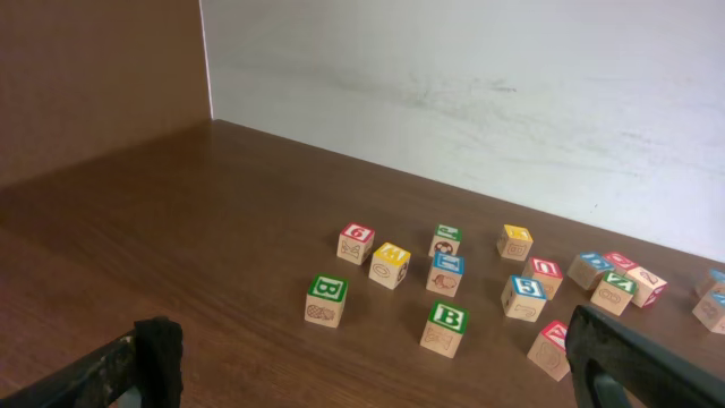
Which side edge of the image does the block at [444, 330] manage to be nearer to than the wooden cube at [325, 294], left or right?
right
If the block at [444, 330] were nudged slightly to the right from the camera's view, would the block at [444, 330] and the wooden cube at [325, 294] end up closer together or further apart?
further apart
